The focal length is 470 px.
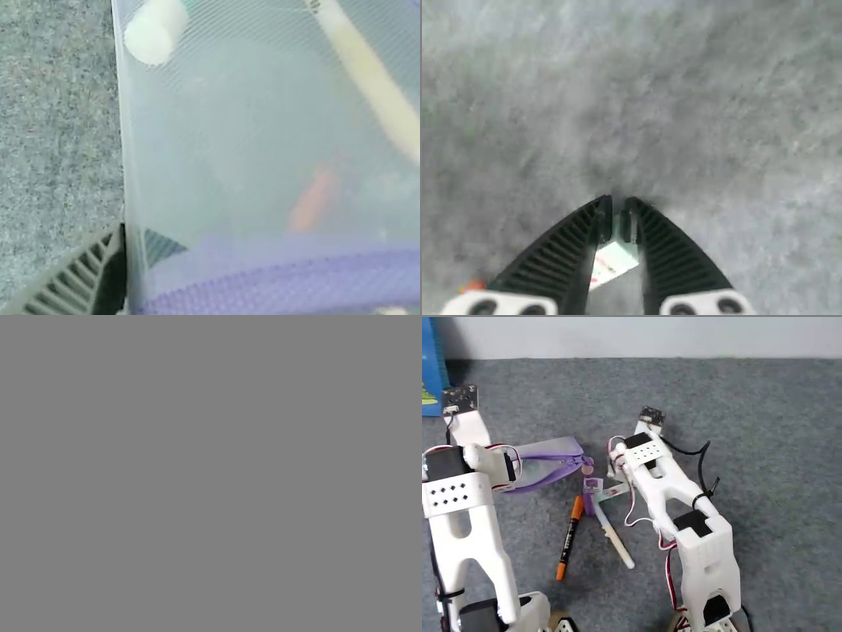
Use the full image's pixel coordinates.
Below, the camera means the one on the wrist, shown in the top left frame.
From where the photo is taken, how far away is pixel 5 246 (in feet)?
0.789

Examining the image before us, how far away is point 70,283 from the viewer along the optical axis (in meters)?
0.104

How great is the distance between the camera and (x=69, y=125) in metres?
0.240

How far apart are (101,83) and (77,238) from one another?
0.083 metres

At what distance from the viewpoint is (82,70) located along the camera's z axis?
0.781 ft

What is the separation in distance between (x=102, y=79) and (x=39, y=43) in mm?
36

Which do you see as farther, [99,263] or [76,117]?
[76,117]

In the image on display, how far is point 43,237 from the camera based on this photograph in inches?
9.55

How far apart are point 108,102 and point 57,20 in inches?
1.90

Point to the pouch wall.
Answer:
(250, 121)

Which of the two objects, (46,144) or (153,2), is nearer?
(153,2)

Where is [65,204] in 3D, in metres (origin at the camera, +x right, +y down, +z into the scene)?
(-0.076, 0.025, 0.243)

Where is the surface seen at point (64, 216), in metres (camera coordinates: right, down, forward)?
(-0.077, 0.032, 0.243)

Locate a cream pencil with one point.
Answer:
(355, 57)

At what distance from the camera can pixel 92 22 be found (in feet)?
0.777

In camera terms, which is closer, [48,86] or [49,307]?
[49,307]

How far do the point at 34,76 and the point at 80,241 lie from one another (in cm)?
8.9

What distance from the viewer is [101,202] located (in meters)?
0.245

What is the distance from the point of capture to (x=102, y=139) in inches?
9.55
